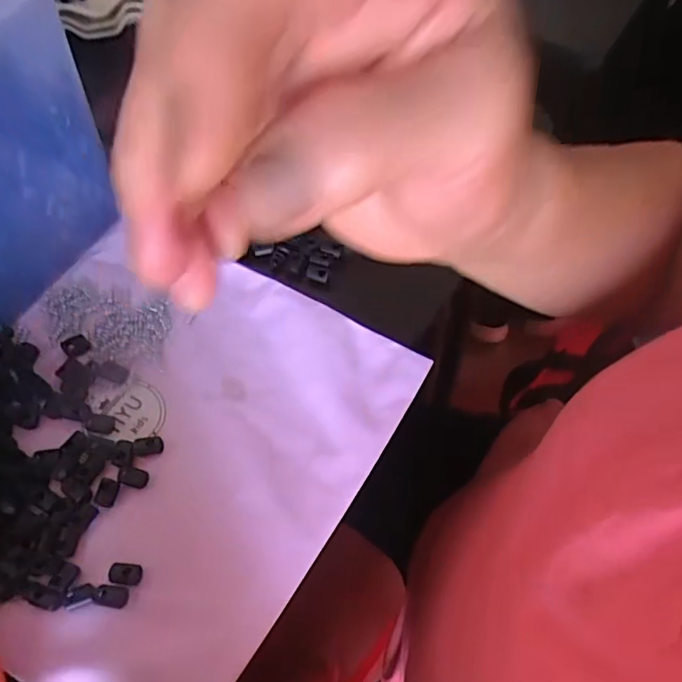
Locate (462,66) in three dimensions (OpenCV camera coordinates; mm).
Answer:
(30, -61, 146)

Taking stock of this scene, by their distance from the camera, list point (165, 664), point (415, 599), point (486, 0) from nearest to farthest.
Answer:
point (486, 0)
point (165, 664)
point (415, 599)

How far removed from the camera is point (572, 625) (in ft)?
0.60

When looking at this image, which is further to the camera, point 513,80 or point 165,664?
point 165,664

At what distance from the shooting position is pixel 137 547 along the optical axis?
286mm

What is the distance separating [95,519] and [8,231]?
167mm

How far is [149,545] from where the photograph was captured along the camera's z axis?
0.29 meters

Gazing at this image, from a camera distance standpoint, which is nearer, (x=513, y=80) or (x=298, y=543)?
(x=513, y=80)

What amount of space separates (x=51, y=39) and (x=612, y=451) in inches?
13.22

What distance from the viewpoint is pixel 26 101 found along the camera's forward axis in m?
0.33

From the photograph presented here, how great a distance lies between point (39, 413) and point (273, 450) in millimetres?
141

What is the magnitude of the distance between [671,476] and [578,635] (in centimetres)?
6.8

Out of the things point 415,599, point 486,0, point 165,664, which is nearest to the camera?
point 486,0

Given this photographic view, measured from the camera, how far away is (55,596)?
0.27 metres

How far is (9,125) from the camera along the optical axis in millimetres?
325

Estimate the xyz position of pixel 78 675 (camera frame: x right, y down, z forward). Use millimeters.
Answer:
(-128, 166, 248)

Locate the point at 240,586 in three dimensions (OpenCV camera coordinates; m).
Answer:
(-0.052, 0.132, 0.270)

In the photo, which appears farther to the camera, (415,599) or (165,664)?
(415,599)

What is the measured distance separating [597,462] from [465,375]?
0.47 m

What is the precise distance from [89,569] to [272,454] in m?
0.11

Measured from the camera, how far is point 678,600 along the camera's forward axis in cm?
16.3

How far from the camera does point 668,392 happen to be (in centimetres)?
21.7

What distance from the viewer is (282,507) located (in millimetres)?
292
